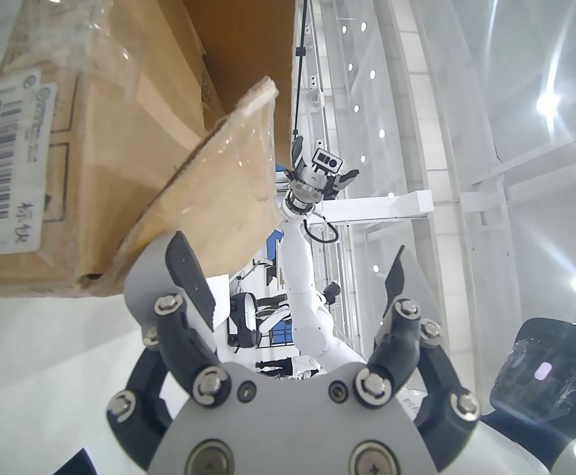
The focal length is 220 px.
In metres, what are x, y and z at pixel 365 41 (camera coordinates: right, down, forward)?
(2.175, -5.532, 5.789)

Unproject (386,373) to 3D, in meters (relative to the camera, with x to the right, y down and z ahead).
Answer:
(0.029, 0.041, 0.063)

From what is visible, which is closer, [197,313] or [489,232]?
[197,313]

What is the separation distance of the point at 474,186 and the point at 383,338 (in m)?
6.139

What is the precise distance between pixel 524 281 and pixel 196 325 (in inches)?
231.00

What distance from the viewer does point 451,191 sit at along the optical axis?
15.926ft

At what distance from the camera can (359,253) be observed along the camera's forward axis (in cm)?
668.6

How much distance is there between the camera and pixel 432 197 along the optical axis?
4799 mm

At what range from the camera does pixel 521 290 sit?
3774 mm

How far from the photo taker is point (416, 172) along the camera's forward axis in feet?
17.380

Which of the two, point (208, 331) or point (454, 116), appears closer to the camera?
point (208, 331)

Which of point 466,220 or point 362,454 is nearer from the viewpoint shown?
point 362,454

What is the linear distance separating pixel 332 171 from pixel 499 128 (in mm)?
5442

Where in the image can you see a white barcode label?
(20, 147)

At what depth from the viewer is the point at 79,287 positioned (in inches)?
3.22

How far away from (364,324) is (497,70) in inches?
253.71

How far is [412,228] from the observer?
5.632m

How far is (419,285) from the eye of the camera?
0.300 feet
